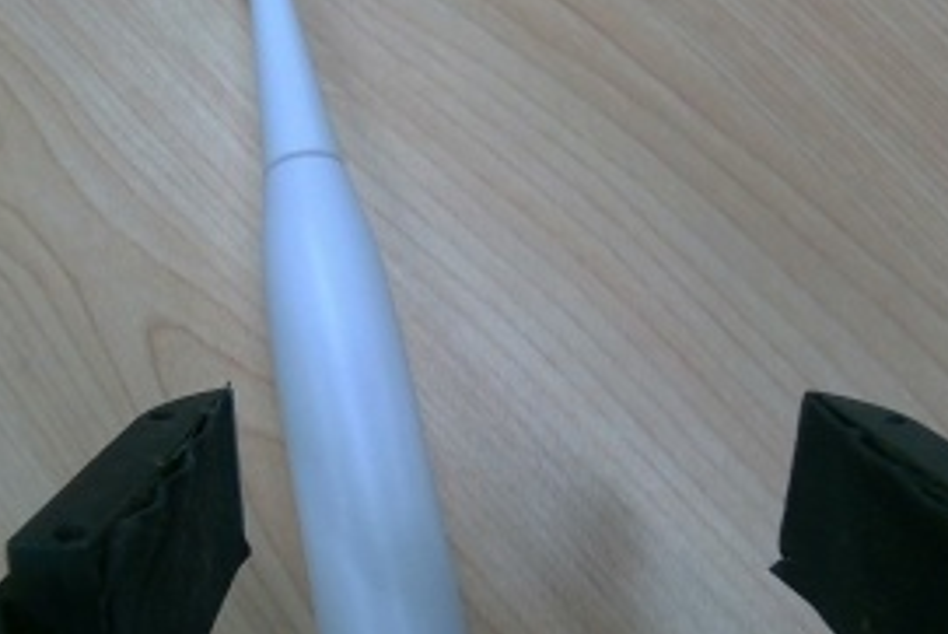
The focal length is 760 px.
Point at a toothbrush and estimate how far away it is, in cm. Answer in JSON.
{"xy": [390, 607], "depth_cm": 12.6}
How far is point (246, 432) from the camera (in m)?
0.15
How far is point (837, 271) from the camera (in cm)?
16.2
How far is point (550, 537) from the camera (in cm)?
14.8
